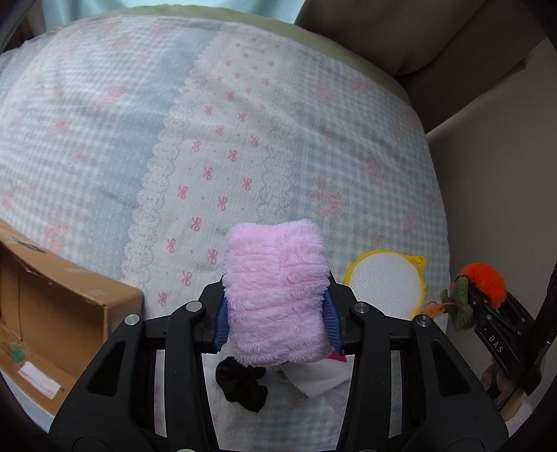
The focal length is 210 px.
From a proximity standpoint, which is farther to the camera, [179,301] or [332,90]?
[332,90]

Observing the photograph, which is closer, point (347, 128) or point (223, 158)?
point (223, 158)

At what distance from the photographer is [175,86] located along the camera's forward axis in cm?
25.3

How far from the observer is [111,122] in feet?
0.690

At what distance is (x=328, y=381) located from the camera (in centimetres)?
16.8

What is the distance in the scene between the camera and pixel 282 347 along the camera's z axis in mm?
76

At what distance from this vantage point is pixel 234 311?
0.081m

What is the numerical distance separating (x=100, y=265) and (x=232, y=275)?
207 millimetres

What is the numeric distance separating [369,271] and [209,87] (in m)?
0.345

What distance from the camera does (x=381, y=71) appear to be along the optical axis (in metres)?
0.460

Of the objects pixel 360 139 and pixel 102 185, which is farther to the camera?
pixel 360 139

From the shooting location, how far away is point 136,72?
0.236 meters

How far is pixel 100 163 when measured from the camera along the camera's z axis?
19.8 centimetres

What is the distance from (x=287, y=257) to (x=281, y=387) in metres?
0.226

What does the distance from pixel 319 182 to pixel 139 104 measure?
0.284 meters

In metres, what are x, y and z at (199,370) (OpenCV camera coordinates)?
(-0.025, 0.049, 0.050)

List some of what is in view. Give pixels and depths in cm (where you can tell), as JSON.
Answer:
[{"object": "open cardboard box", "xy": [66, 306]}, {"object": "pink fluffy cloth", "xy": [275, 296], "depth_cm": 8.2}, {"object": "bed", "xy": [244, 104], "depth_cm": 27.6}]

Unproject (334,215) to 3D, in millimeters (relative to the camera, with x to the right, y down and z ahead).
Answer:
(73, 3, 278)
